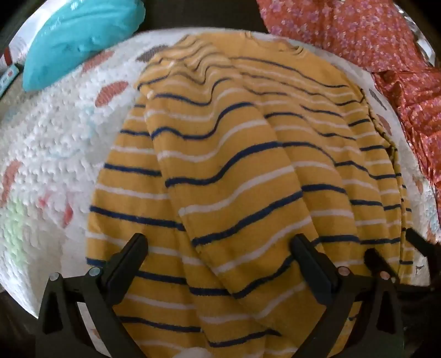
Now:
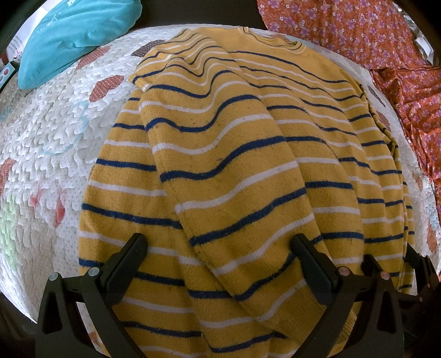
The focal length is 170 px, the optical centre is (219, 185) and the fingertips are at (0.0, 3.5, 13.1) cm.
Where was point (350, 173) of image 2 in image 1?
[349, 176]
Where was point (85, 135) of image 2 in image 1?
[91, 140]
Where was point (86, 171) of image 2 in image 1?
[94, 175]
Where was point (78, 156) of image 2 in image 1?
[85, 160]
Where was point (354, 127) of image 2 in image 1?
[353, 132]
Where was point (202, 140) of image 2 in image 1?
[204, 148]
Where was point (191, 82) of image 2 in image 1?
[194, 90]
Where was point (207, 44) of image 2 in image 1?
[209, 51]
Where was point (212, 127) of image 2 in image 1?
[213, 134]
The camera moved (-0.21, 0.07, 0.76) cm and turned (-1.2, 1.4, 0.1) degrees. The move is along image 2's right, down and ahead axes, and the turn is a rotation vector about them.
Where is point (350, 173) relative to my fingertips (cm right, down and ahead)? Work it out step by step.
Match in image 1: (349, 176)
Lens distortion: too large to triangulate
Estimated depth ≈ 14.5 cm
Right of the camera ≈ 14.4 cm
Down from the camera ≈ -1.4 cm
From the fingertips = (right, down, depth) - fingertips = (14.4, -1.4, 14.5) - (0.0, 3.5, 13.1) = (14.4, -4.9, 1.4) cm
Would the fingertips close on that exact spot? no
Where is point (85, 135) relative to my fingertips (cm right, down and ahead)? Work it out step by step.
Match in image 1: (91, 140)
Lens distortion: too large to triangulate
Estimated depth ≈ 15.4 cm
Right of the camera ≈ -16.5 cm
Down from the camera ≈ -6.2 cm
From the fingertips = (right, down, depth) - fingertips = (-16.5, -6.2, 15.4) - (0.0, 3.5, 13.1) = (-16.5, -9.7, 2.3) cm
Would the fingertips close on that exact spot? no
